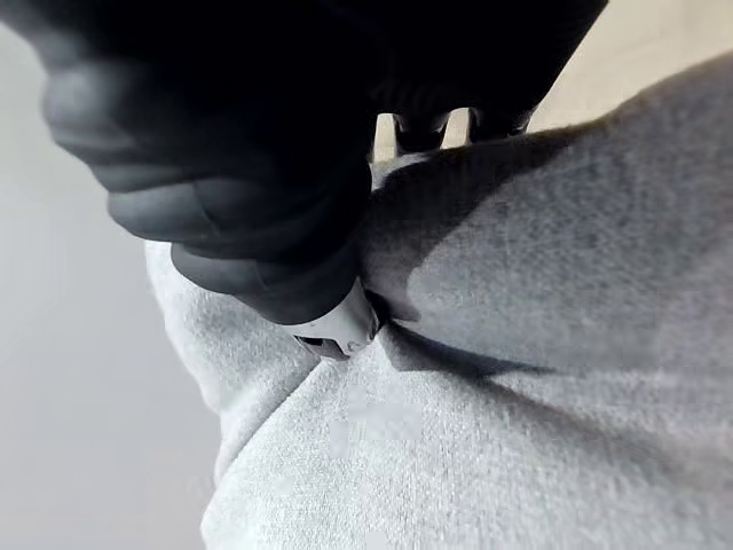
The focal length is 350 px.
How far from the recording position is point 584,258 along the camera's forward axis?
6.6 centimetres

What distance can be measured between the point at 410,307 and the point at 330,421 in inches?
1.72

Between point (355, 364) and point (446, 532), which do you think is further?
point (355, 364)

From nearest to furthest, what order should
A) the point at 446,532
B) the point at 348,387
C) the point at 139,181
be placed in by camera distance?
the point at 139,181, the point at 446,532, the point at 348,387

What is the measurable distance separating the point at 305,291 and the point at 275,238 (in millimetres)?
15

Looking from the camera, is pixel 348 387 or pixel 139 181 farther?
pixel 348 387

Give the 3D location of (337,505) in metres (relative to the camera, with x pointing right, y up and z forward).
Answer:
(-0.005, -0.056, 0.089)

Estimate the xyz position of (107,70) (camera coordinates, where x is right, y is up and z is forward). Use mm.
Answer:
(-27, 24, 37)

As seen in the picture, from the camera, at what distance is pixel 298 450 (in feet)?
0.34

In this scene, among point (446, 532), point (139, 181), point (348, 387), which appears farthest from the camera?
point (348, 387)

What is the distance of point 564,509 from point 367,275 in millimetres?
62

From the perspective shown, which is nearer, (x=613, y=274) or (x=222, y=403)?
(x=613, y=274)

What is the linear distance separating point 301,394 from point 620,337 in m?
0.09

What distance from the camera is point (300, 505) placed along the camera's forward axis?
0.313ft

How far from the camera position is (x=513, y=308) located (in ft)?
0.25

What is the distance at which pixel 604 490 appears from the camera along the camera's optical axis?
0.206 ft

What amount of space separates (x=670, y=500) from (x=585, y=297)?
3.7cm

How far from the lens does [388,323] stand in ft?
0.35

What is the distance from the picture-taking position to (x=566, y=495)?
65 mm

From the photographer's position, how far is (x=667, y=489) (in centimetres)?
5.9

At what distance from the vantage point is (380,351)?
103 mm

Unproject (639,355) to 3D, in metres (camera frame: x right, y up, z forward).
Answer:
(0.055, -0.013, 0.067)

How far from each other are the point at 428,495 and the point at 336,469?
2.8 cm
